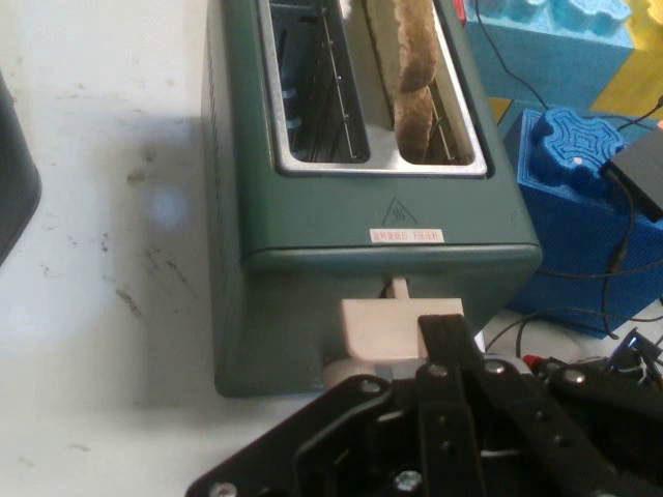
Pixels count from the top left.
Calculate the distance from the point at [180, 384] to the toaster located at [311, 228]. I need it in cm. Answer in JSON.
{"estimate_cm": 16.6}
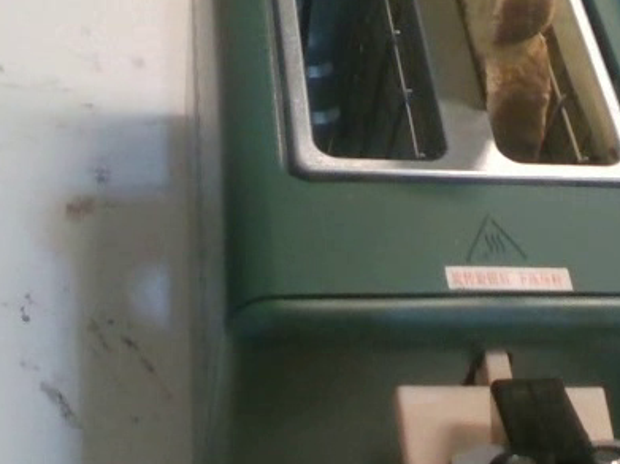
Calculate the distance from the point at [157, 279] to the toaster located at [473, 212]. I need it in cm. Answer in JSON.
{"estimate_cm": 19.8}
